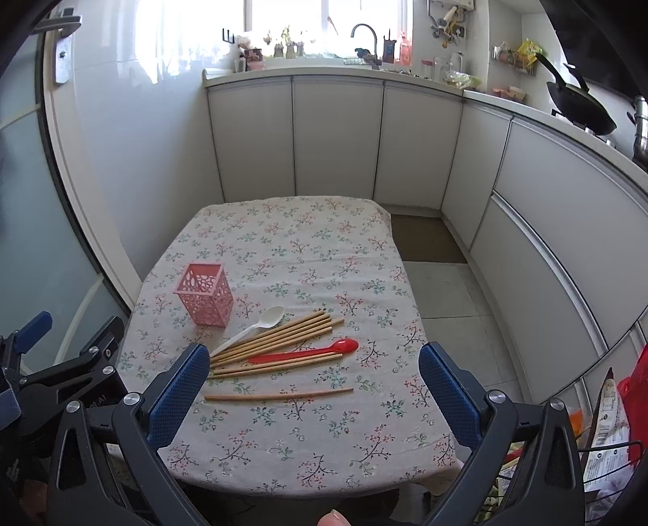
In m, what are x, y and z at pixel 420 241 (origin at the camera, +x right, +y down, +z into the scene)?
(0.530, -0.164, 1.182)

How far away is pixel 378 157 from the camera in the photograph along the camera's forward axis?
1.087 metres

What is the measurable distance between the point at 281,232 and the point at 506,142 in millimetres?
872

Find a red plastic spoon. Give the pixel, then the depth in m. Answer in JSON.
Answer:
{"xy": [307, 353], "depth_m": 0.410}

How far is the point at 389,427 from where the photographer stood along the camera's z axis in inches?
12.38

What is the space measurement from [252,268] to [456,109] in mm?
1165

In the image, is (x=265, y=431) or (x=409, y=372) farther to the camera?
(x=409, y=372)

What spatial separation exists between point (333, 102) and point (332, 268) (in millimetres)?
825

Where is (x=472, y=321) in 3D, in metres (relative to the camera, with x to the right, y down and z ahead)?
(0.610, 0.186, 0.827)

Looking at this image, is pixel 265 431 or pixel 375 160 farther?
pixel 375 160

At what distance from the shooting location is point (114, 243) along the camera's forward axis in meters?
0.392

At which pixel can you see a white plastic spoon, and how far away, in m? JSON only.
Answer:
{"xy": [251, 329], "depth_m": 0.426}

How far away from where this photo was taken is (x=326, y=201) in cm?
76.6

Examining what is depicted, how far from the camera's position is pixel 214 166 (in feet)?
3.610

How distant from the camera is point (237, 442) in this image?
29.6 centimetres

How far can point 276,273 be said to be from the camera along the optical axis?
1.825 feet

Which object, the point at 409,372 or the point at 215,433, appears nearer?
the point at 215,433

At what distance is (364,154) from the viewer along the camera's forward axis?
108.5 cm

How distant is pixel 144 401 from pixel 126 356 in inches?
17.90

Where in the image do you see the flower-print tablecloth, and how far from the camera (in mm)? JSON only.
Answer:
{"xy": [307, 251], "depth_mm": 610}

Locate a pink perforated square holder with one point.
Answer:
(205,293)
